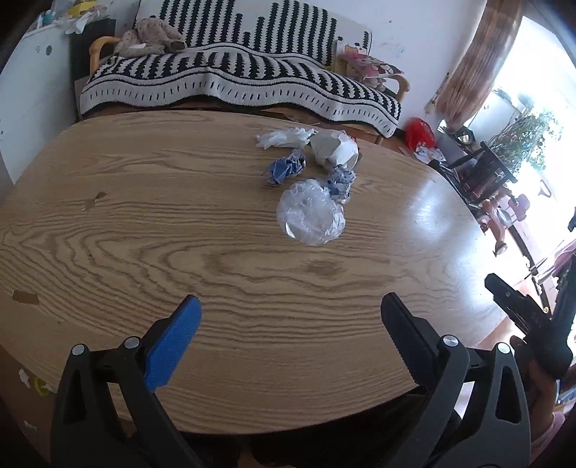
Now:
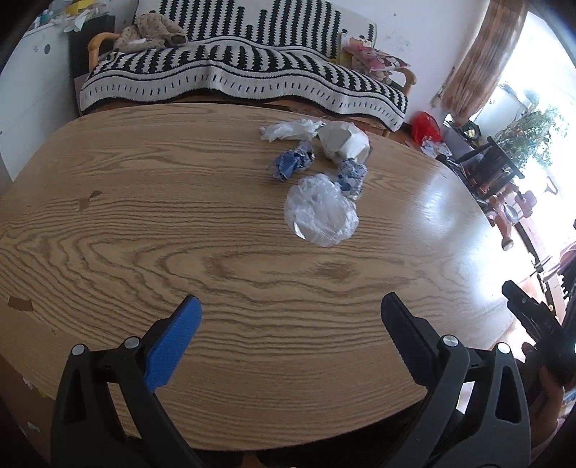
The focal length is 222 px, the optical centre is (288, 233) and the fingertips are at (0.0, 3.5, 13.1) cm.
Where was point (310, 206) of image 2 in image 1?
[300, 209]
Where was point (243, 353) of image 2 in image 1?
[238, 341]
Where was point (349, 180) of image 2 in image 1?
[337, 185]
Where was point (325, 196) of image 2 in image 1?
[315, 199]
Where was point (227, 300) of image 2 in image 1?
[224, 293]
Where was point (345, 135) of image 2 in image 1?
[335, 143]
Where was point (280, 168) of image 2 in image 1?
[274, 174]
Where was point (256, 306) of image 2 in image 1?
[251, 299]
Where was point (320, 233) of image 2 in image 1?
[310, 233]
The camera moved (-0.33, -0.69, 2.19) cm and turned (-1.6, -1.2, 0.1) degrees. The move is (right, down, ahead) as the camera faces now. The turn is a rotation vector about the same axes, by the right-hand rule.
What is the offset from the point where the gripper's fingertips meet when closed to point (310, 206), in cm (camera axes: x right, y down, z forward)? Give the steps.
In image 1: (300, 209)
Lens distortion: small
Corrected for the turn = (300, 209) rotated by (1.6, 1.2, -0.1) degrees = (305, 203)
Disparity in x = 305 - 310 = -5 px, too small to triangulate
Estimated depth ≈ 23.3 cm
Right of the camera = (x - centre x) × depth / focal length = (310 - 288) × 23.3 / 222 = 2.3 cm
Down from the camera = (y - centre y) × depth / focal length = (206 - 233) × 23.3 / 222 = -2.8 cm
From the fingertips = (right, down, depth) - fingertips = (2.3, -2.8, 23.3) - (0.0, 3.5, 13.1) = (2.3, -6.3, 10.2) cm
Between the fingers? no
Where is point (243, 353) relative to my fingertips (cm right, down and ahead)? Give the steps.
In image 1: (238, 341)
Lens distortion: too large to triangulate
Estimated depth ≈ 16.0 cm
Right of the camera ≈ -3.8 cm
Down from the camera ≈ 9.9 cm
From the fingertips = (right, down, depth) - fingertips = (-3.8, 9.9, 16.0) - (0.0, 3.5, 13.1) = (-3.8, 6.4, 2.9) cm
Between the fingers? no
